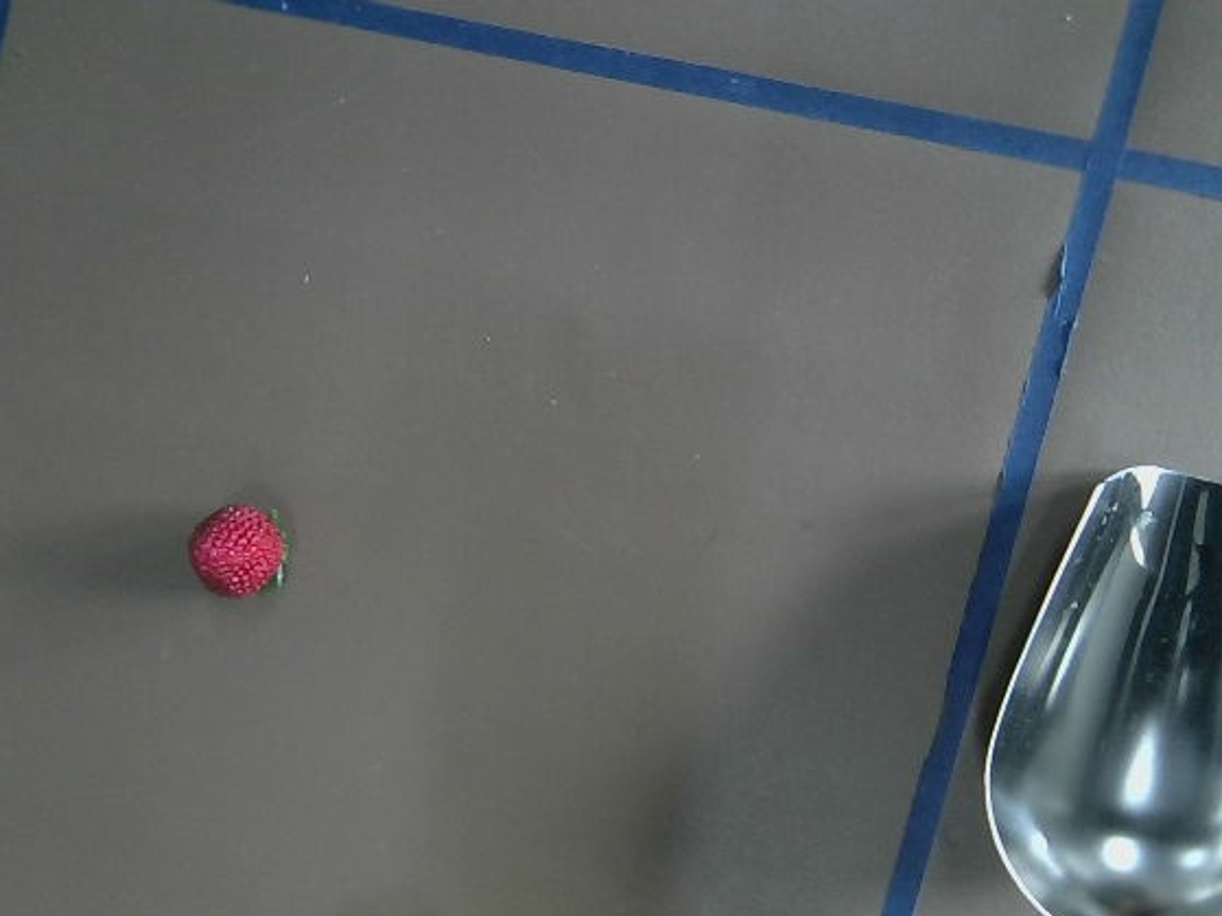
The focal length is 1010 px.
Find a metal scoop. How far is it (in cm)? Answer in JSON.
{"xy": [1148, 764], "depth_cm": 29.9}
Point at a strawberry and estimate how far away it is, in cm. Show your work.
Position in the image: (235, 545)
Opposite edges: (191, 550), (285, 550)
Size in the image = 285 - 191 = 94 px
Physical size: about 3.1 cm
Depth = focal length * physical size / size in the image = 1010 * 3.1 / 94 = 33.3 cm
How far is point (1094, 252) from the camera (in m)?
0.326
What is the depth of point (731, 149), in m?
0.341
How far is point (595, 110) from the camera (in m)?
0.347
